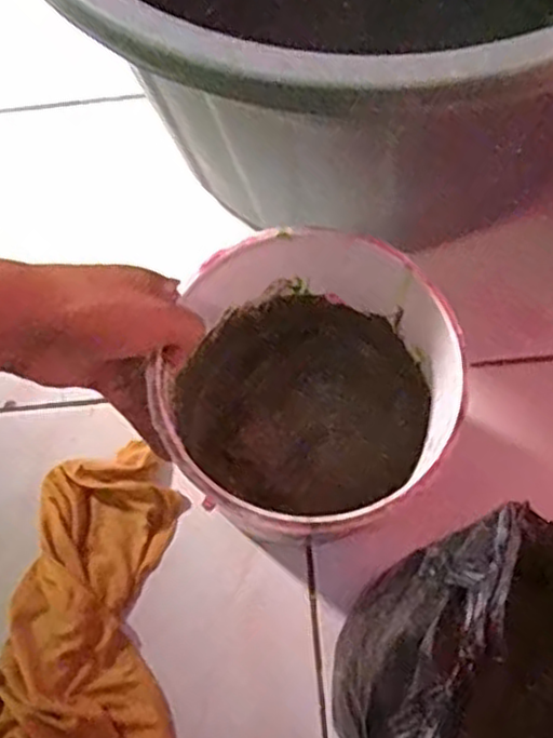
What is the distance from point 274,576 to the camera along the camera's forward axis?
61.5 centimetres

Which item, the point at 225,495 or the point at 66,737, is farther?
the point at 66,737

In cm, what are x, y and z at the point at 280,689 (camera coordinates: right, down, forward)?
(0.3, 23.9, 58.3)

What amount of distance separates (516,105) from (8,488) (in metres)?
0.521

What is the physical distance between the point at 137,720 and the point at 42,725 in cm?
6.7

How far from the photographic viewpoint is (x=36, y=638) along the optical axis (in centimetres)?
58.7

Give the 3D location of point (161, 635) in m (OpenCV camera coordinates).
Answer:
(-0.087, 0.202, 0.595)

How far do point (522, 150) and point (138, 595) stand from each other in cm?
46.6

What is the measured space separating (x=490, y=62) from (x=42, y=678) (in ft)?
1.642

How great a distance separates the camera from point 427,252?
2.207 feet

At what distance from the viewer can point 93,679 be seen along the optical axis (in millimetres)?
575

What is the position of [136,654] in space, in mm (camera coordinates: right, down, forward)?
(-103, 211, 581)

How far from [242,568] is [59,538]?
143mm

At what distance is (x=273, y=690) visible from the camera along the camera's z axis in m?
0.583

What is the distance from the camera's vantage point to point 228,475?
0.595 meters

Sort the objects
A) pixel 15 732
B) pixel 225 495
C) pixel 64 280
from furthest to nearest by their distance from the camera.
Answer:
pixel 15 732, pixel 225 495, pixel 64 280

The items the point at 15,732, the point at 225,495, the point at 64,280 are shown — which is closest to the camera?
the point at 64,280

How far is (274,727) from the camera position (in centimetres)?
57.0

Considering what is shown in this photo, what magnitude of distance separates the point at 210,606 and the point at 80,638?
0.098 meters

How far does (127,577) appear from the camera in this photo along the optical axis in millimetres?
602

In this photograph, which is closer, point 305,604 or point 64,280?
point 64,280

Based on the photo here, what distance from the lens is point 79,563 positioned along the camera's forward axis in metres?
0.603

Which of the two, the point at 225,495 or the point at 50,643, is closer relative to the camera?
the point at 225,495
